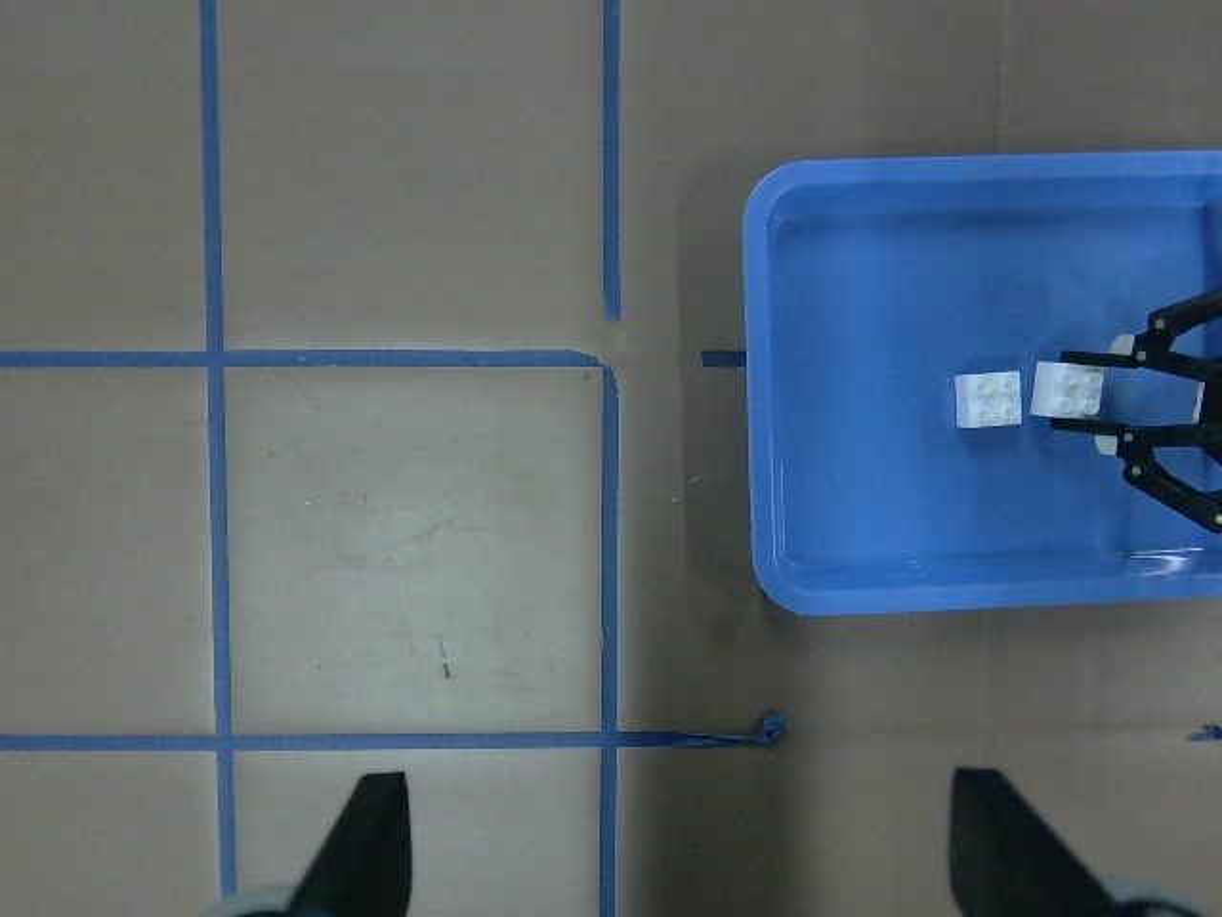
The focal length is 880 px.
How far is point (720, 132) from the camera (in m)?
0.536
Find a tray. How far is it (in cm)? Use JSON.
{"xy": [902, 276], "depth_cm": 54.3}
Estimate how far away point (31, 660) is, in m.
0.547
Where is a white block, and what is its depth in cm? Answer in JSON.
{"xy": [986, 396], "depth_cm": 52.8}
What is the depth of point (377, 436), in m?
0.544
